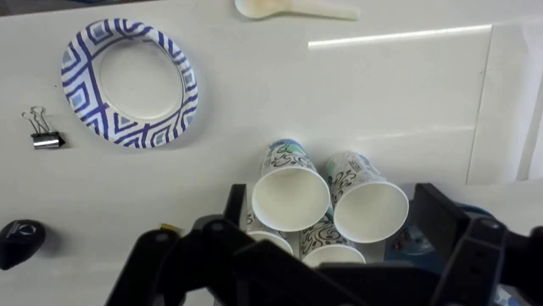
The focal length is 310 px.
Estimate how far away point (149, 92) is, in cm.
39.3
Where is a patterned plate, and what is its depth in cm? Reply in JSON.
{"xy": [129, 131], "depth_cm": 39.3}
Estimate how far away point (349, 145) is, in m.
0.441
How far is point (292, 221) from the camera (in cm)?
35.6
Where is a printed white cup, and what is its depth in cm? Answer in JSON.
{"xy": [325, 247], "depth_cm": 37.6}
